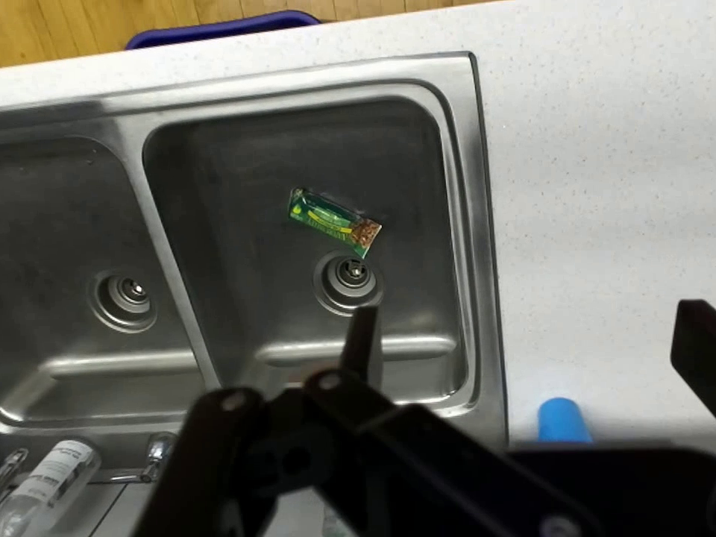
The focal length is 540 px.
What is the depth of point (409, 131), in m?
0.728
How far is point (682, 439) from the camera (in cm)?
76.1
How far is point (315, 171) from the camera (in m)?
0.766
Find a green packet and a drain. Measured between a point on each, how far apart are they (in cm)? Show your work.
Green packet: at (335, 221), depth ≈ 78.6 cm
Drain: at (119, 299), depth ≈ 90.7 cm
Offset across the image ≈ 39.8 cm
Depth offset = 90.7 − 78.6 = 12.1 cm
Straight-line distance = √(offset across the image² + depth offset²) = √(39.8² + 12.1²) = 41.6 cm
